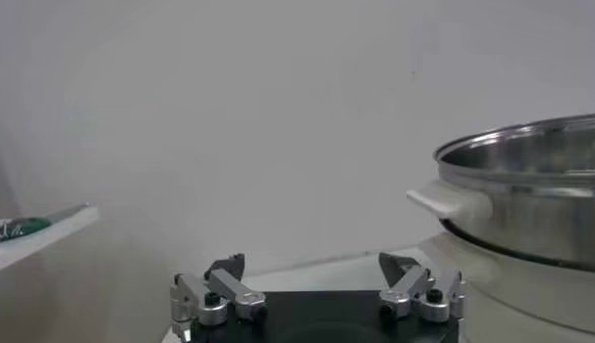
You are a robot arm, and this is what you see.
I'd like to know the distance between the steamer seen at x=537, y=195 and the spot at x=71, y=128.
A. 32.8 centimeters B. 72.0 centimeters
B
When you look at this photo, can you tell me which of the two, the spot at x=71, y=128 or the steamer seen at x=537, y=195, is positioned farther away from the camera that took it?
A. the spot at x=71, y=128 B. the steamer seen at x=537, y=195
A
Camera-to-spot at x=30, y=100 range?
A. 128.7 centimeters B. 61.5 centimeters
B
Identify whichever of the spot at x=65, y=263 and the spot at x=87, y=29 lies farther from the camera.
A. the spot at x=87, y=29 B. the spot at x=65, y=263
B
